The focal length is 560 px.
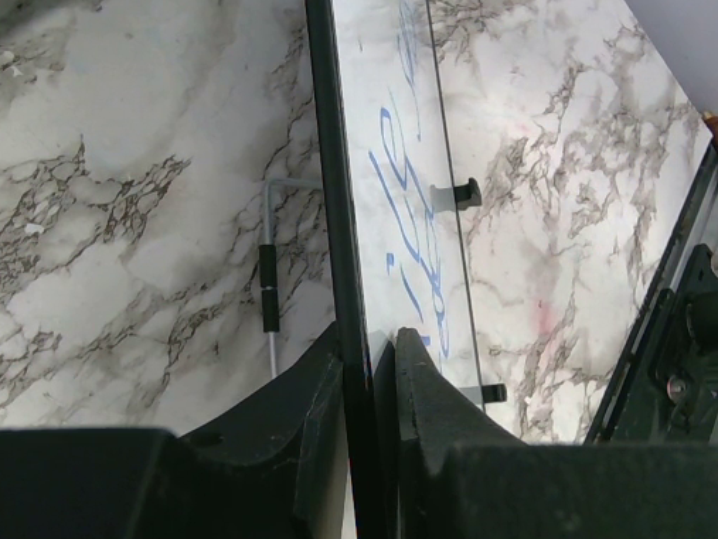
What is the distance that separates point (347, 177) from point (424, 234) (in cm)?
10.6

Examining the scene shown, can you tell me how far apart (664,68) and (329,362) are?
2.371ft

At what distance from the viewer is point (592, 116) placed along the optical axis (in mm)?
563

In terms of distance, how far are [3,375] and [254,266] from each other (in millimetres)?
139

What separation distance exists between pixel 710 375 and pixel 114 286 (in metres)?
0.574

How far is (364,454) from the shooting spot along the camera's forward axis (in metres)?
0.110

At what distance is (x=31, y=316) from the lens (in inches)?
11.18

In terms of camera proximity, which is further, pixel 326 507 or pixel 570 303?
pixel 570 303

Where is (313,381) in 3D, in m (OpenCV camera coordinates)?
(-0.008, 0.021, 0.104)

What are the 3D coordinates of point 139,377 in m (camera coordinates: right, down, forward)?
(-0.117, 0.058, 0.303)

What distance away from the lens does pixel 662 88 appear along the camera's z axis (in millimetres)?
648

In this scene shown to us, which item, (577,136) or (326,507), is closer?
(326,507)

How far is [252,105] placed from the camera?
14.48 inches

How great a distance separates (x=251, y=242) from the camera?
1.146 feet

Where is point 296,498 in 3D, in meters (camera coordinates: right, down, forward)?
(-0.008, 0.029, 0.071)

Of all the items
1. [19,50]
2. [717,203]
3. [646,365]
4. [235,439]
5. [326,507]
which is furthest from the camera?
[717,203]

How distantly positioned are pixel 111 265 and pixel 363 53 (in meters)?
0.208

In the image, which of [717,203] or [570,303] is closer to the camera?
[570,303]

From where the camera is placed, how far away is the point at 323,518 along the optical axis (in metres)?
0.094

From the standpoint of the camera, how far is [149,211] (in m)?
0.322

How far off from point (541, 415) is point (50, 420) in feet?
1.136

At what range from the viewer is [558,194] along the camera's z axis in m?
0.509

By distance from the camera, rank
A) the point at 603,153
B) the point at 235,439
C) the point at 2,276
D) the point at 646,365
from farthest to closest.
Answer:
the point at 603,153
the point at 646,365
the point at 2,276
the point at 235,439
